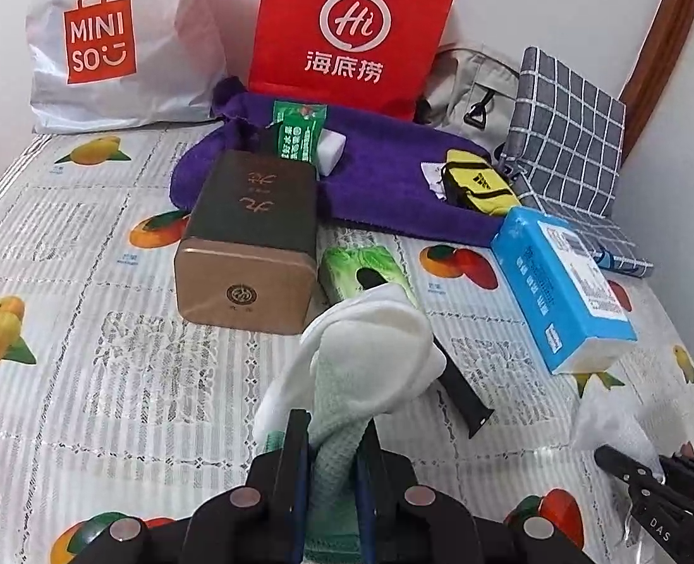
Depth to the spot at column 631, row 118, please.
23.6in
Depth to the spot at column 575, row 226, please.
18.5in
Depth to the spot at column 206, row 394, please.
8.0in
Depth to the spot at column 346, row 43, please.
16.3in
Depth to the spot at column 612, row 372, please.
12.4in
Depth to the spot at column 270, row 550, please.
2.3in
